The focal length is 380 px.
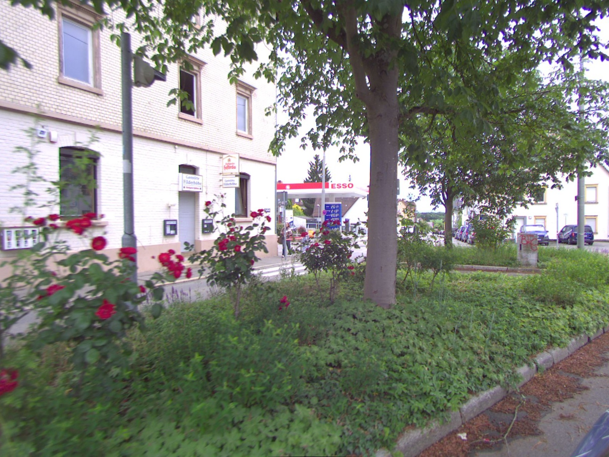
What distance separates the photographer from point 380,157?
4201mm

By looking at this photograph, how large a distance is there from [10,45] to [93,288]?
886 cm

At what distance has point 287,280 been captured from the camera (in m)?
7.08

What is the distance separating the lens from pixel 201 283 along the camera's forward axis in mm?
10440

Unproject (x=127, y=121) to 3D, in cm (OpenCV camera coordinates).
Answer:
(-201, -117, 435)

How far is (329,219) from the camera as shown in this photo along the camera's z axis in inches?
226

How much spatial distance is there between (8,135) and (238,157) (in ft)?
23.7

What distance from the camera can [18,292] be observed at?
852 cm

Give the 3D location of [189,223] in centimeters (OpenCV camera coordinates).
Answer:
(-422, -18, 1401)

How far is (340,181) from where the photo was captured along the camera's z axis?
3678cm

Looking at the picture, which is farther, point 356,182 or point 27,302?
point 356,182

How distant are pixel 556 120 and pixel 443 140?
197 cm

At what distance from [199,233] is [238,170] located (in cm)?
332

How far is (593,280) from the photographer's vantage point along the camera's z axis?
616 cm

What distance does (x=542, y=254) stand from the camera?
490 inches

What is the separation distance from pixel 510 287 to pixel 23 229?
10.3 metres

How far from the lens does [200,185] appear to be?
1390 cm

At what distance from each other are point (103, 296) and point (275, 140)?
5119 mm

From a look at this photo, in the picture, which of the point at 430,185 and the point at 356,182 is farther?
the point at 356,182

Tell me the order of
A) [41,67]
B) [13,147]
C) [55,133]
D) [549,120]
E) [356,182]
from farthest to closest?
[356,182]
[55,133]
[13,147]
[549,120]
[41,67]

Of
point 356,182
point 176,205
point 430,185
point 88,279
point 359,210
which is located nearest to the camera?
point 88,279

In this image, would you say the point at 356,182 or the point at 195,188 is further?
the point at 356,182

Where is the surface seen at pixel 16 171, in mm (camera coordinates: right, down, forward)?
(-6699, -1289, 8958)
